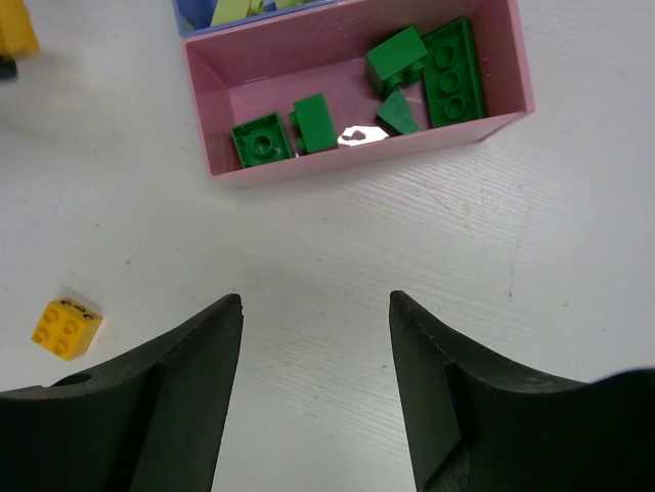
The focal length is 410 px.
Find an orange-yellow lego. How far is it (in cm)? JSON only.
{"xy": [67, 327], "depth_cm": 27.9}
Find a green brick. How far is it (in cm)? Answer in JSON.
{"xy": [451, 74], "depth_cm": 24.9}
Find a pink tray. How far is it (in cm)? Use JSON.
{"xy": [249, 71], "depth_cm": 25.6}
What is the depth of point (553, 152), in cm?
26.6
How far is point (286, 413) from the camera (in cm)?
29.2
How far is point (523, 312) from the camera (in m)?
0.28
